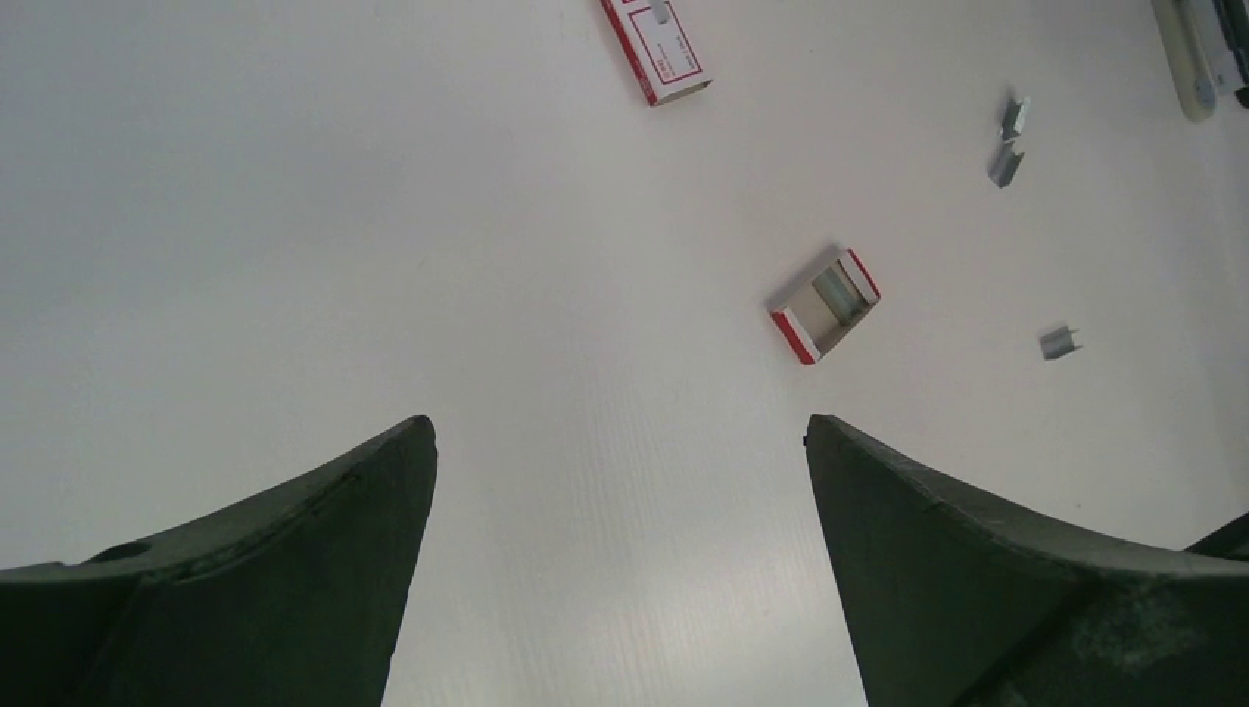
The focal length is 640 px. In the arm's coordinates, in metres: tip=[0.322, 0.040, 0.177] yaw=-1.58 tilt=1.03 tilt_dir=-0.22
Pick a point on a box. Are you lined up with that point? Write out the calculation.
Box: at (821, 308)
Going straight down, the gripper lands at: (509, 432)
Offset right in the picture ≈ 0.183 m
Offset up in the picture ≈ 0.073 m
Picture right, in the arm's axes = (cos(yaw), sin(yaw)) = (cos(-1.58), sin(-1.58)) = (-0.009, -1.000)
Picture up, in the arm's axes = (-sin(yaw), cos(yaw)) = (1.000, -0.009)
Move = offset right × picture right + offset up × picture up = 0.183 × (-0.009, -1.000) + 0.073 × (1.000, -0.009) = (0.071, -0.184) m
Target = tip + move = (0.322, 0.040) + (0.071, -0.184) = (0.393, -0.144) m
Distance to move = √(0.071² + (-0.184)²) = 0.197 m
Lined up (within 0.02 m)? 0.197 ≥ 0.02, so no
